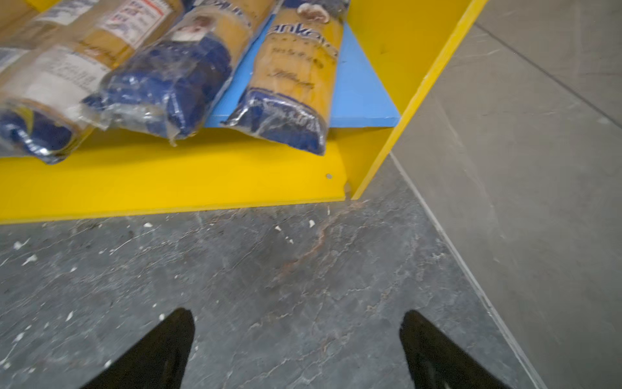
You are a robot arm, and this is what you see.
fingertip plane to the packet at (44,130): 0.066 metres.
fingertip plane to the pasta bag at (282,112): 0.096 metres.
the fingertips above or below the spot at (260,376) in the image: Above.
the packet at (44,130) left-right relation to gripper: Left.
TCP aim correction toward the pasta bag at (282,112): Left 0.009 metres, up 0.067 metres.
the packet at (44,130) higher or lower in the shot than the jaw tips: Higher.
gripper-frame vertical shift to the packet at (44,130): Up 0.062 metres.
